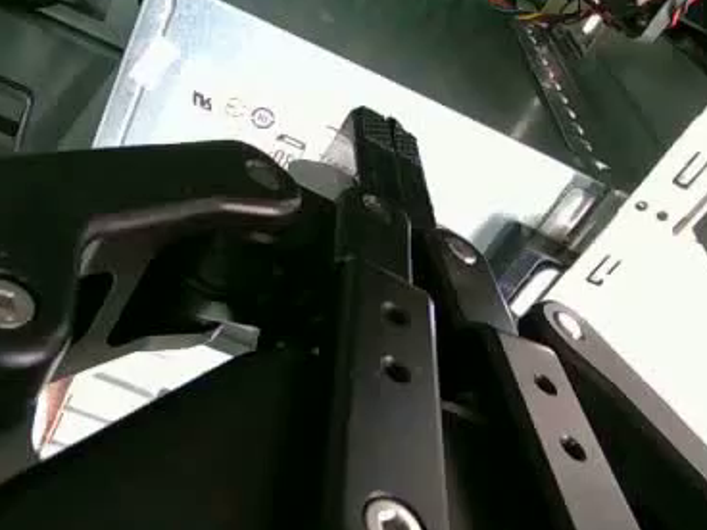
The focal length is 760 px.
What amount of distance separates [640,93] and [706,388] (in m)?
0.309

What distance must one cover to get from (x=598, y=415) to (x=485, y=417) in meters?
0.021

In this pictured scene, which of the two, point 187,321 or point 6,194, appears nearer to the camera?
point 6,194

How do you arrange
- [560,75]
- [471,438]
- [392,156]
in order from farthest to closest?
1. [560,75]
2. [392,156]
3. [471,438]

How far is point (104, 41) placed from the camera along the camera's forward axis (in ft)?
1.146

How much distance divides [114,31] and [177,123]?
165 mm

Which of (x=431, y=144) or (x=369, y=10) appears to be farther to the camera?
(x=369, y=10)

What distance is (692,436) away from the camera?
10.5 cm

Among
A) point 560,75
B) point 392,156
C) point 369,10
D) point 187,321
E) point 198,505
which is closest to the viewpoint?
point 198,505

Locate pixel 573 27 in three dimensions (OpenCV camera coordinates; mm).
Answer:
(93, -101, 317)

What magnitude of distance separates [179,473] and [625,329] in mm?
433

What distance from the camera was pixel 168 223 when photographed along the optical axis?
0.314 ft

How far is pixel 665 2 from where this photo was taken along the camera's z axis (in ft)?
0.613

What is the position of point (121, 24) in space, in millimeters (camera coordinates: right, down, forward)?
(-108, -113, 345)

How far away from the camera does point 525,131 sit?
8.74 inches

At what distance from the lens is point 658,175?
201mm

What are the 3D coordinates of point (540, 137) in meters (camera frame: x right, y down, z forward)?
(0.055, -0.038, 0.224)

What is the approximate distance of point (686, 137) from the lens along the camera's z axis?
0.636 ft

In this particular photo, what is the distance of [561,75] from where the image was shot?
286 mm

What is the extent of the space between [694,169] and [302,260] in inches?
5.19

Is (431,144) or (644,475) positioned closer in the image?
(644,475)

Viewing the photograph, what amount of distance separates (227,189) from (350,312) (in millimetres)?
28

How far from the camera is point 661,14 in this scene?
0.616ft
